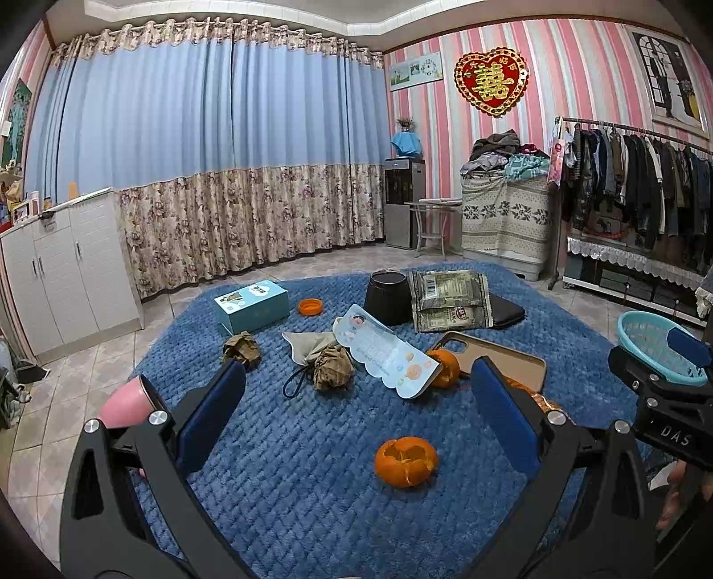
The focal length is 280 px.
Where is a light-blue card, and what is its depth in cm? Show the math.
Position in the image: (386, 352)
Endpoints: (368, 374), (395, 335)
Size in pixels = √((395 − 368)² + (374 − 335)²) = 47 px
Physical size ≈ 5.5 cm
Distance from the camera = focal length × physical size / size in pixels = 280 × 5.5 / 47 = 32.8 cm
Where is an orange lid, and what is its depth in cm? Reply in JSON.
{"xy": [311, 306], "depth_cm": 46.7}
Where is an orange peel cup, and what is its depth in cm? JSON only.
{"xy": [404, 461], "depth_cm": 16.6}
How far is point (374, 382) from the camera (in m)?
0.291
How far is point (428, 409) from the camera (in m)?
0.247
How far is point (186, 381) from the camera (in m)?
0.285
